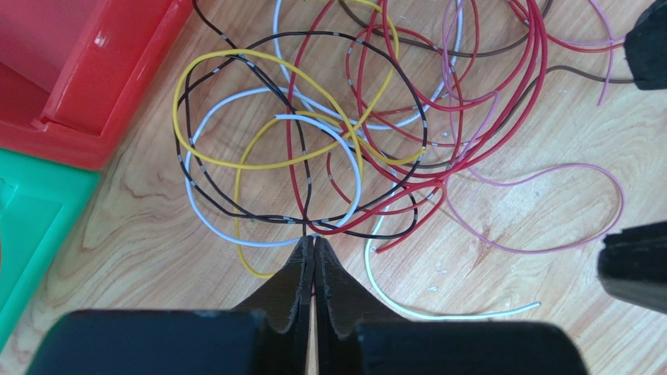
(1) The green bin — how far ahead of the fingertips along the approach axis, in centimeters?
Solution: 0.7
